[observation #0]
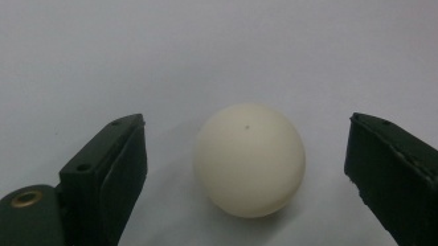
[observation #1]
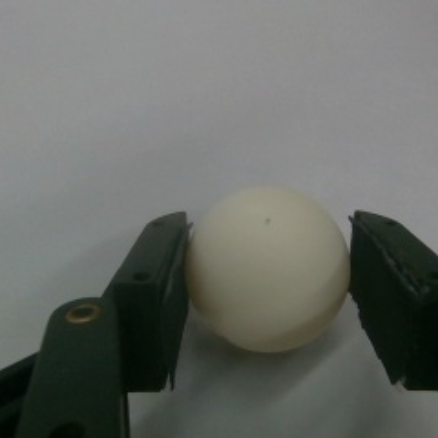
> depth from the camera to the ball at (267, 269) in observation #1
6.7 centimeters
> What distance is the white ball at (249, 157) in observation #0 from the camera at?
8.4 centimeters
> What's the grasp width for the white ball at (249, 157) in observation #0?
3.5 centimeters
